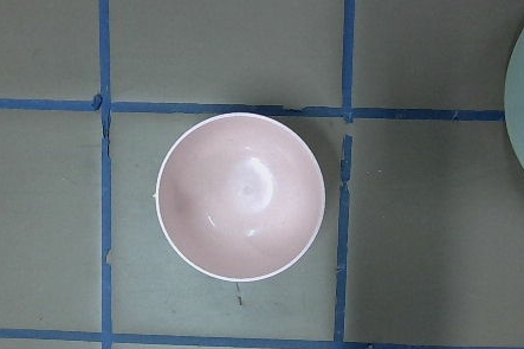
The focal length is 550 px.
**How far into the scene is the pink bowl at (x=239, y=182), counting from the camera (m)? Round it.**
The depth is 0.54 metres.

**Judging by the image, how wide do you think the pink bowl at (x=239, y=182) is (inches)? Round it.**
roughly 6 inches

